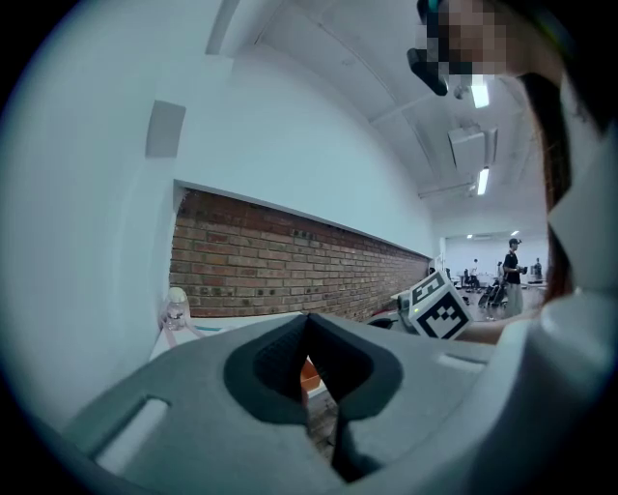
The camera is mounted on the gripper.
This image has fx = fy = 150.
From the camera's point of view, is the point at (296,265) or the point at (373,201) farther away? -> point at (373,201)
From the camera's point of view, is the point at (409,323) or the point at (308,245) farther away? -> point at (308,245)
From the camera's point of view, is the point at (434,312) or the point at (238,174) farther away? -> point at (238,174)
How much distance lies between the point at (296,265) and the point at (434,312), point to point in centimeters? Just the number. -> 93.4
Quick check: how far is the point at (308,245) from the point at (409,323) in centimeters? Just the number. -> 95.5
